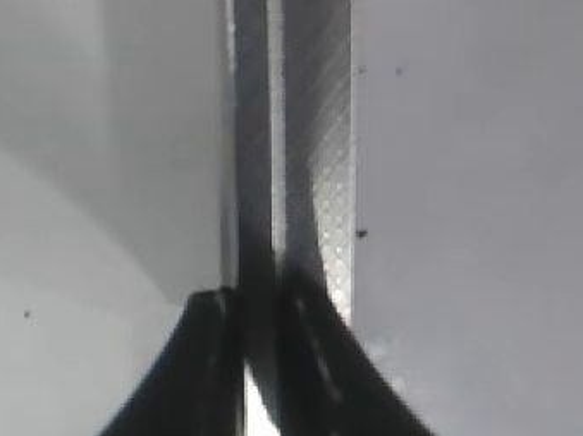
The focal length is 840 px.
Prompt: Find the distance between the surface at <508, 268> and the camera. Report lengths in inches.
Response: 4.7

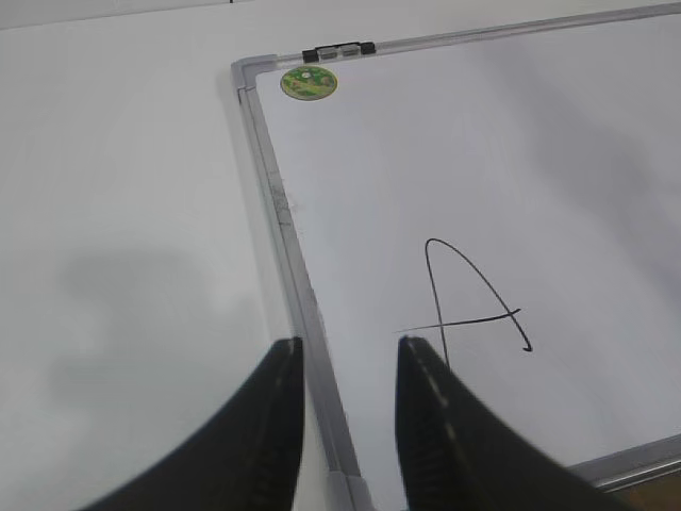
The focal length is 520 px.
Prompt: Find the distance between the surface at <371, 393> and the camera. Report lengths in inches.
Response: 12.6

